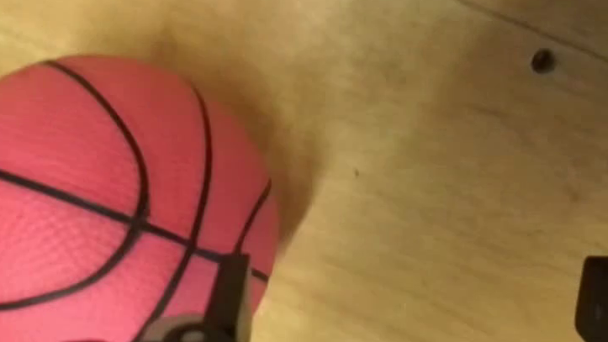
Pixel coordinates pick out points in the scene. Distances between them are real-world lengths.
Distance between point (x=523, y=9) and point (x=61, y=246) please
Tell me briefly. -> Approximately 0.179 metres.
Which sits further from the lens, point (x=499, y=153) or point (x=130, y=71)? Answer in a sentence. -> Point (x=499, y=153) is deeper.
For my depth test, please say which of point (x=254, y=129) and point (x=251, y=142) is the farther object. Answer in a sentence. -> Point (x=254, y=129) is deeper.
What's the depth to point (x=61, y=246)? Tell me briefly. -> About 0.177 metres.
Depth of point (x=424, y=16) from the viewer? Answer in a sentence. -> The camera is 0.237 metres from point (x=424, y=16).
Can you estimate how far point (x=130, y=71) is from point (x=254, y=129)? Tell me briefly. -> 0.070 metres
